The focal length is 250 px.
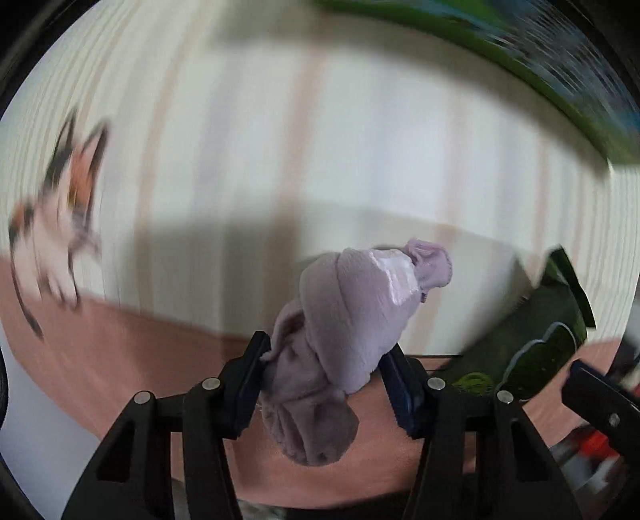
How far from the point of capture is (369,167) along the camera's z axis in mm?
109

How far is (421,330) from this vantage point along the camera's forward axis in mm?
129

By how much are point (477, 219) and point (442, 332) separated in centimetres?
6.8

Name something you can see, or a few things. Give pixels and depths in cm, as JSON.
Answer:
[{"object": "lilac plush", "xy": [352, 320], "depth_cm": 9.4}]

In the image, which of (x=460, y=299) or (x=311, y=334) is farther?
(x=460, y=299)

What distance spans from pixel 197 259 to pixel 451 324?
0.485ft

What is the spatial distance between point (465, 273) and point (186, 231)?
15.5cm

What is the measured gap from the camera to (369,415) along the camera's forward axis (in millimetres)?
145

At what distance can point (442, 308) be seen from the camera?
0.126 meters

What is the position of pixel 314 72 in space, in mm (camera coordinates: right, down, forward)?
(-4, -102, 95)

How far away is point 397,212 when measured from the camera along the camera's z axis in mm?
114

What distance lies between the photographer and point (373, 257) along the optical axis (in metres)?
0.097

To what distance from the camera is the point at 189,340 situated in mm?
132

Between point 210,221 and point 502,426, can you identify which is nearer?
point 502,426

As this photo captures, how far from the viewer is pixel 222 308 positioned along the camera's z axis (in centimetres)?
12.6

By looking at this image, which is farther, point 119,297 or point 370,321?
point 119,297

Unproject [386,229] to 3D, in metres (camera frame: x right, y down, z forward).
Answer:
(0.032, -0.020, 0.116)

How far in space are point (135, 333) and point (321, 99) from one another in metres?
0.185
